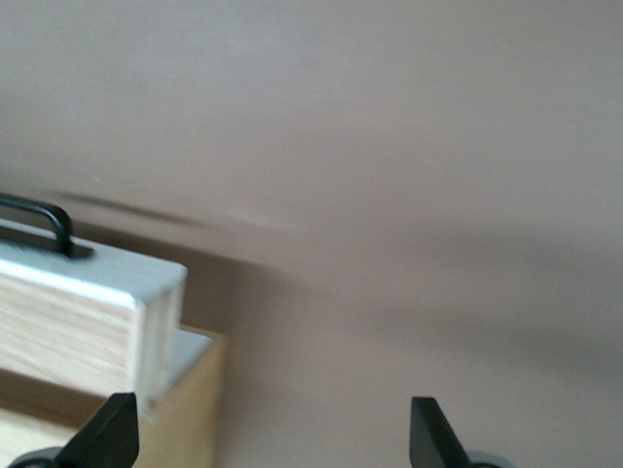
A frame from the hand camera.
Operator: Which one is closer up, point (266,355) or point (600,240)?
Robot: point (600,240)
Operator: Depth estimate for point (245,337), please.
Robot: 50.4 cm
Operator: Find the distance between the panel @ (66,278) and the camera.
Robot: 31.7 cm
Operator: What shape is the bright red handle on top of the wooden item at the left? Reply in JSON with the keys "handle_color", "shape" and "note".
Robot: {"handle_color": "black", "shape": "curved bar", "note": "The handle is black, not bright red."}
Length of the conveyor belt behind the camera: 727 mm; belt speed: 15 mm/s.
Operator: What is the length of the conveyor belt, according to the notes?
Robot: 727 mm
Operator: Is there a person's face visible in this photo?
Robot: No, there isn't.
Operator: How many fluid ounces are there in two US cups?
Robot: Two US cups hold 16 US fluid ounces.
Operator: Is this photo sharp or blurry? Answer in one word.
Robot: Blurry
